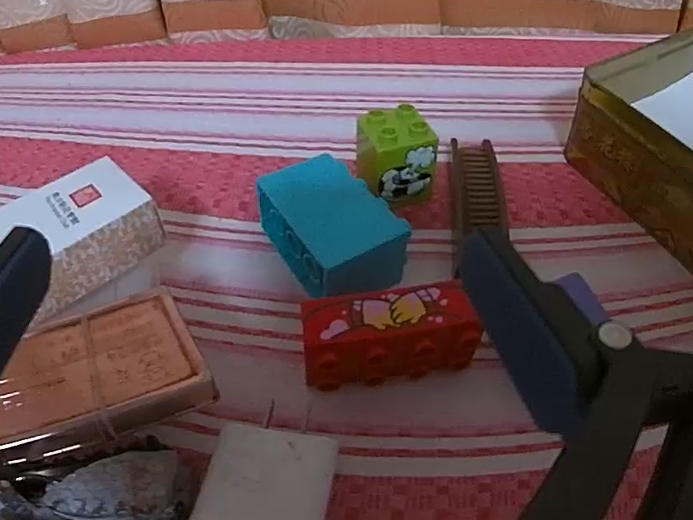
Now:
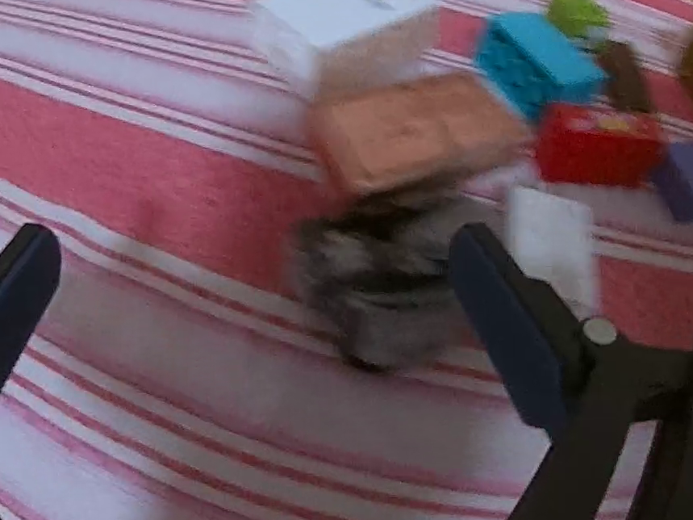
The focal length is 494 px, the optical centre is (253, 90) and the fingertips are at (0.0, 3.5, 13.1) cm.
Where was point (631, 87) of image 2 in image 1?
[474, 211]
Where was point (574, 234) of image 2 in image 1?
[297, 479]
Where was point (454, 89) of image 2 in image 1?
[133, 321]
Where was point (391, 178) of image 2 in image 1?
[20, 441]
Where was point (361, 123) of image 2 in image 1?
[12, 377]
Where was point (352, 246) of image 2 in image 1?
out of view
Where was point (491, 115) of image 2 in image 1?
[166, 352]
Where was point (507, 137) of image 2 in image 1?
[175, 381]
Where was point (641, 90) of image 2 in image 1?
[497, 208]
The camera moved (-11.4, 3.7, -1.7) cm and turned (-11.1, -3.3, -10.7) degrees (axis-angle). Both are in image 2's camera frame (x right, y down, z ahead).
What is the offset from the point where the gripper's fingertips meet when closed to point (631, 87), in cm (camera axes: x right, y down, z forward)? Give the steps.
In image 1: (474, 211)
Lens distortion: too large to triangulate
Estimated depth ≈ 21.6 cm
Right of the camera ≈ 21.1 cm
Down from the camera ≈ -0.1 cm
Offset = (right, down, depth) - fingertips = (21.1, -0.1, 21.6) - (0.0, 3.5, 13.1) = (21.1, -3.6, 8.5) cm
Would the fingertips close on that exact spot? no
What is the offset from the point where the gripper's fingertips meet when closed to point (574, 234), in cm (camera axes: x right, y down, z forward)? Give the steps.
In image 1: (297, 479)
Lens distortion: too large to triangulate
Estimated depth ≈ 14.2 cm
Right of the camera ≈ 11.4 cm
Down from the camera ≈ 5.1 cm
Offset = (right, down, depth) - fingertips = (11.4, 5.1, 14.2) - (0.0, 3.5, 13.1) = (11.4, 1.6, 1.1) cm
Would the fingertips close on that exact spot? no
